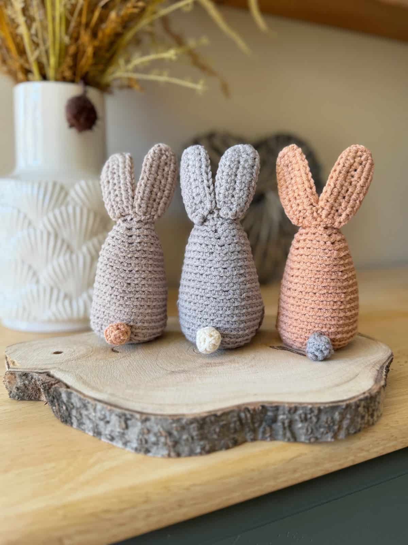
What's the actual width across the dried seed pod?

0.9 in

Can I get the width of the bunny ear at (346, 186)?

0.9 in

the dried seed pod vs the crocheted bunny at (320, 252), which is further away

the dried seed pod

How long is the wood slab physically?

8.2 in

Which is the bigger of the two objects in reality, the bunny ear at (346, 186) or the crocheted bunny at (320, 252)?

the crocheted bunny

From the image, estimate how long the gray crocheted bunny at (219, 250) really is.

4.7 in

